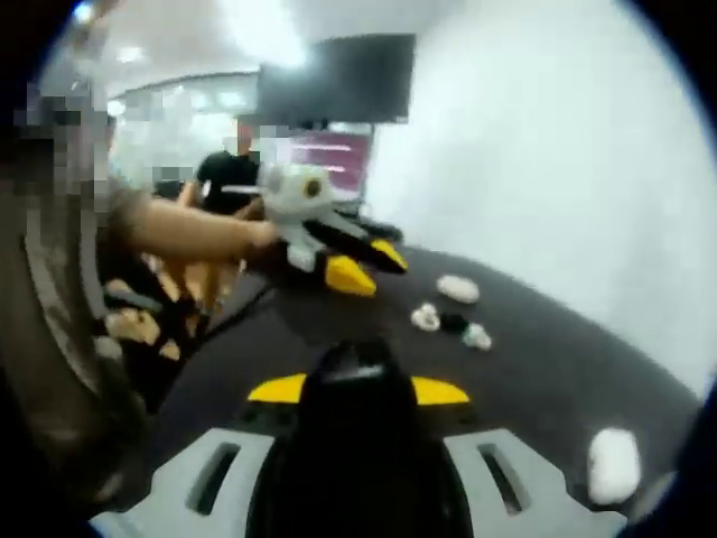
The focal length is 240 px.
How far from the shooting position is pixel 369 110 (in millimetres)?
603

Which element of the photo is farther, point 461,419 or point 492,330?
point 492,330

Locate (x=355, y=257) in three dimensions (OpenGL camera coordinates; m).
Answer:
(-0.005, 0.015, -0.277)

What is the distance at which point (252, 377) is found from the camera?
0.115 m

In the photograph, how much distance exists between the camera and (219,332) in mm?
145

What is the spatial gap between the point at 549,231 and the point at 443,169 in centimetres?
64.0

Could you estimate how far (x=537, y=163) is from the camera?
0.508m

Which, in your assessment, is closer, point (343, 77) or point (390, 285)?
point (390, 285)

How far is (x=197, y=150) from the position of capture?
203.7cm

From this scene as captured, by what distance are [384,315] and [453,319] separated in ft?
0.238

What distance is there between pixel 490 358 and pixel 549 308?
332mm

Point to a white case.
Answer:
(613, 464)

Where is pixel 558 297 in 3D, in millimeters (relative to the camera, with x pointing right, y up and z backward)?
(524, -72, -459)

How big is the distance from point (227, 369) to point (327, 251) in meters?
0.150

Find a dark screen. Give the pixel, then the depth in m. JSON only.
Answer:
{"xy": [342, 76], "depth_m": 0.587}

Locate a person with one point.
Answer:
(230, 179)

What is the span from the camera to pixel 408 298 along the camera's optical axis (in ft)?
0.957

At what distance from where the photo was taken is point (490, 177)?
719 mm

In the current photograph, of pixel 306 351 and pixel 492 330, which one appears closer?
pixel 306 351

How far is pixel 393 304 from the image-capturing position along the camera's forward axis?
0.264 meters
